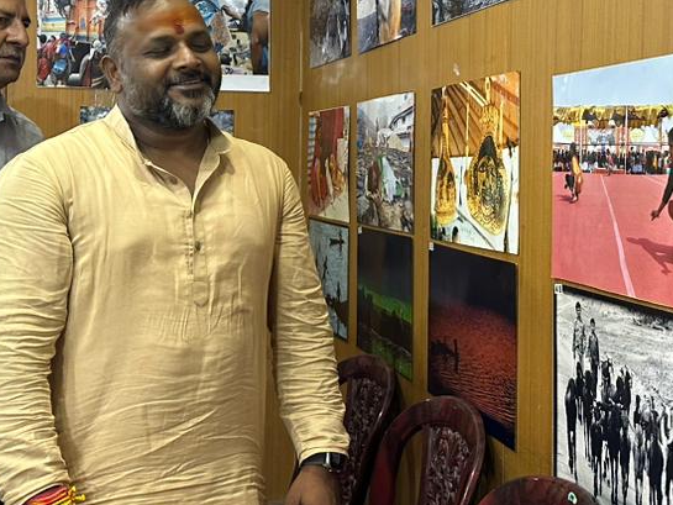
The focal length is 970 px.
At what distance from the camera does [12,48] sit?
2.40 metres

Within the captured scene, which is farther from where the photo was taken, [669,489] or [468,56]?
[468,56]

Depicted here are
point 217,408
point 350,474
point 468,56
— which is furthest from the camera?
point 350,474

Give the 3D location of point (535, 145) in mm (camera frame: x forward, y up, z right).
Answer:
(1792, 202, 371)

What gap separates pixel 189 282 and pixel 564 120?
2.32ft

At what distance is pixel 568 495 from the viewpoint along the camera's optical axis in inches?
62.4

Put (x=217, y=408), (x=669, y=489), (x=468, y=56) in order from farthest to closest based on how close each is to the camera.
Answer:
(x=468, y=56), (x=217, y=408), (x=669, y=489)

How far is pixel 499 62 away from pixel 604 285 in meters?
0.56

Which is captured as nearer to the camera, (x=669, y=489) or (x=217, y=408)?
(x=669, y=489)

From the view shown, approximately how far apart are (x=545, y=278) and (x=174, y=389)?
69 cm

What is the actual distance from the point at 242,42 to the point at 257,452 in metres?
2.13

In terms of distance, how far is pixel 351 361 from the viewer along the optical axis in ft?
8.76

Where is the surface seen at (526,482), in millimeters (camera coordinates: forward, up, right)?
(1689, -382, 321)

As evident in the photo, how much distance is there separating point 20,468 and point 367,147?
4.84ft

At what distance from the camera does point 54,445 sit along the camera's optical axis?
5.18 ft

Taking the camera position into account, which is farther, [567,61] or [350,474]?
[350,474]

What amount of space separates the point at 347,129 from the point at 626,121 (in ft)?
5.02

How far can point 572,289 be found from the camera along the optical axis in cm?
169

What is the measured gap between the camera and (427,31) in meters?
2.29

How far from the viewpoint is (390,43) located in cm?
255

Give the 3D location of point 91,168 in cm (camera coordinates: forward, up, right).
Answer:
(162, 14, -41)

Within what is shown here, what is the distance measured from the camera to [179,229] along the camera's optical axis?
1640 mm

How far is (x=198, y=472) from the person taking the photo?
5.58ft
